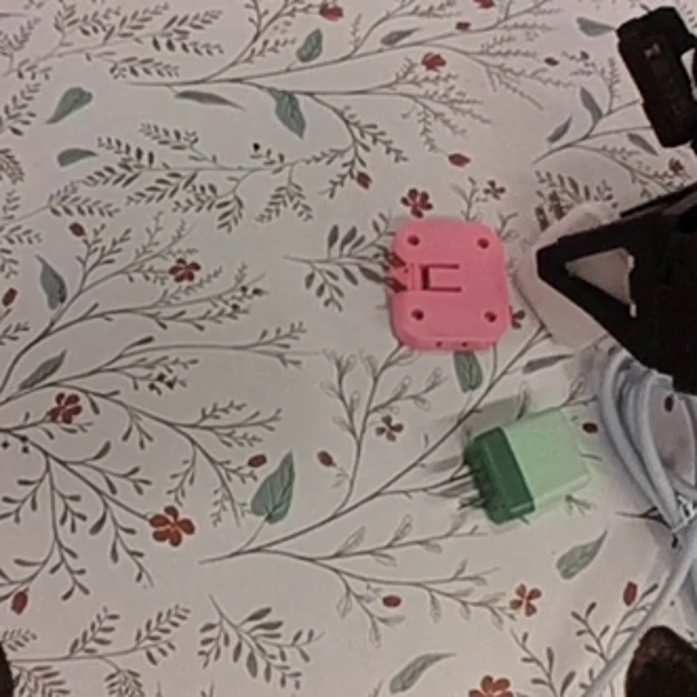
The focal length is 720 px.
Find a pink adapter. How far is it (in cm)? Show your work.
Position in the image: (447, 264)
Opposite edges: (390, 285), (508, 285)
Size in the image = 508 - 390 = 118 px
Real size ~ 5.9 cm
Depth = focal length * real size / size in the image = 720 * 5.9 / 118 = 36.0 cm
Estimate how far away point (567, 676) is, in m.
0.288
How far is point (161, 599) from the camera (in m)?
0.295
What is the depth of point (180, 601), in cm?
29.5
